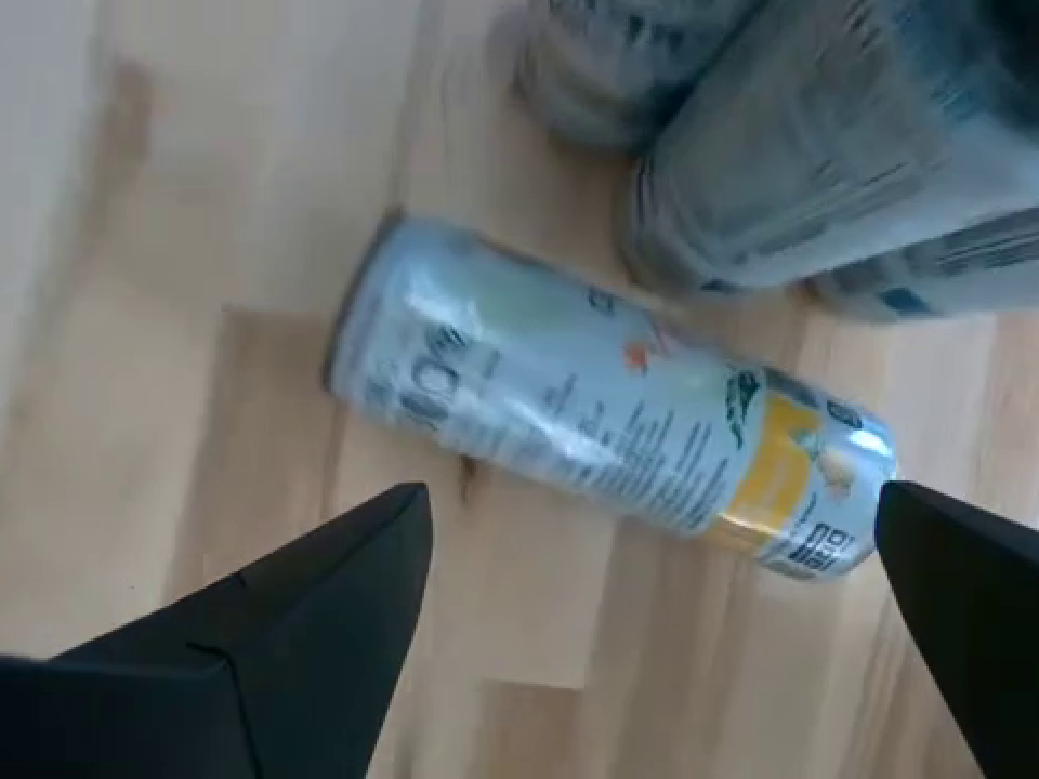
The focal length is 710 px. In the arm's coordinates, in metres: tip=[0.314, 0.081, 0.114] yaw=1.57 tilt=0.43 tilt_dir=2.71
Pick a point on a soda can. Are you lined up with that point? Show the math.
Soda can: at (985, 83)
Going straight down, the gripper lands at: (583, 467)
Gap right in the picture ~ 0.036 m
Gap up in the picture ~ 0.058 m
Picture right, in the arm's axes = (cos(yaw), sin(yaw)) = (cos(1.57), sin(1.57)) = (0.001, 1.000)
Picture up, in the arm's axes = (-sin(yaw), cos(yaw)) = (-1.000, 0.001)
Move = gap right * picture right + gap up * picture up = 0.036 * (0.001, 1.000) + 0.058 * (-1.000, 0.001) = (-0.058, 0.036) m
Goal = tip + move = (0.314, 0.081) + (-0.058, 0.036) = (0.256, 0.117) m
Distance to move = sqrt((-0.058)**2 + 0.036**2) = 0.068 m
Lined up (within 0.02 m)? 0.068 >= 0.02, so no
